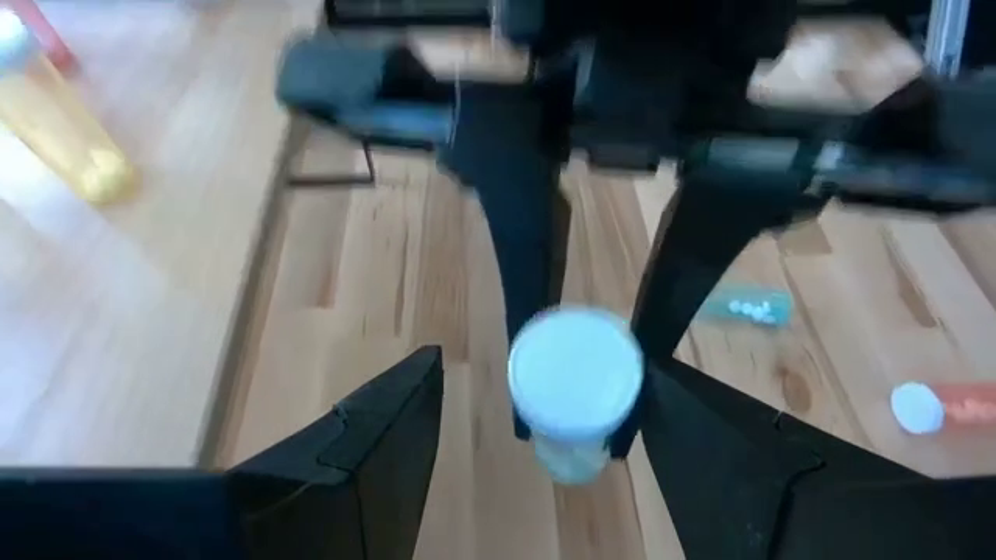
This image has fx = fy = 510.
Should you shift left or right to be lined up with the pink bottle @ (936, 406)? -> I'd say right.
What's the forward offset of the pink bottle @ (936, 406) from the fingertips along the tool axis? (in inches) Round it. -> 6 in forward.
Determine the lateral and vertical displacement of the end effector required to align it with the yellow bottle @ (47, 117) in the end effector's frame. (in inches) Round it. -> It's 6 in left and 2 in up.
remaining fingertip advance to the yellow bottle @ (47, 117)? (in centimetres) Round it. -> About 8 cm.
